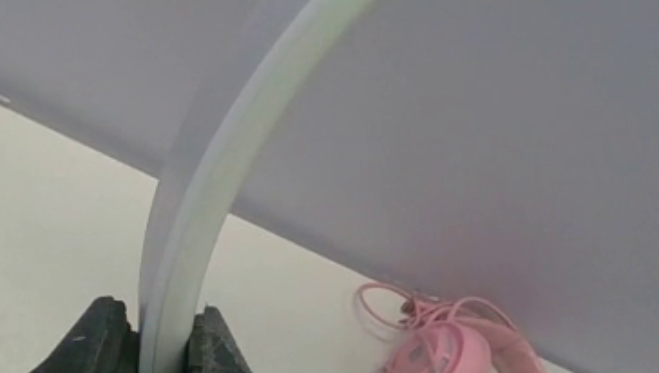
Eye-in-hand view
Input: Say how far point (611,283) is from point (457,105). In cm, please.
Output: 28.4cm.
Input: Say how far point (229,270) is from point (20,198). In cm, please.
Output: 21.5cm.
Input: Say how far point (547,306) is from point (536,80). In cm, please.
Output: 30.5cm.
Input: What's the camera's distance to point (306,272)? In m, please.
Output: 0.829m.
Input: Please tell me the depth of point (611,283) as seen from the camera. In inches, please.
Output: 33.8in.
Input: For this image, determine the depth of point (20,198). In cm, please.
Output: 68.8cm.
